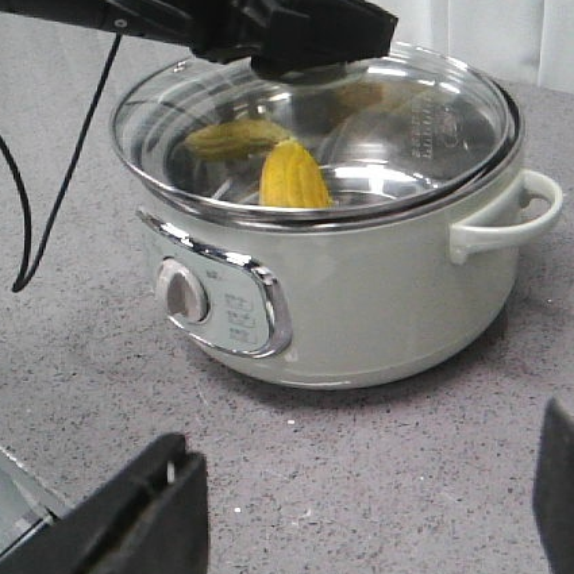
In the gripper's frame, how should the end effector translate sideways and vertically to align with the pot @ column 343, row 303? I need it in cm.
left: 1 / down: 6
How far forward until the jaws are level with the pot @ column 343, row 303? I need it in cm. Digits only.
23
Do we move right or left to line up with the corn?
left
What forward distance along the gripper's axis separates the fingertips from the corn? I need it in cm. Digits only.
35
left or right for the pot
left
